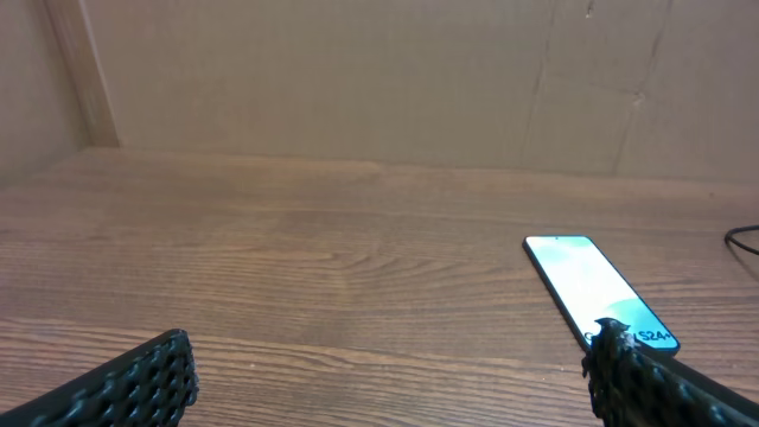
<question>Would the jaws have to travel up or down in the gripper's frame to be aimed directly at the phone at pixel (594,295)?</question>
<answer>It's down in the gripper's frame.</answer>
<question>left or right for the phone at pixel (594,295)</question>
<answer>I'm going with right.</answer>
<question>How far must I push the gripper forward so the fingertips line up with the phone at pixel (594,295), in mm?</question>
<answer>Approximately 205 mm.</answer>
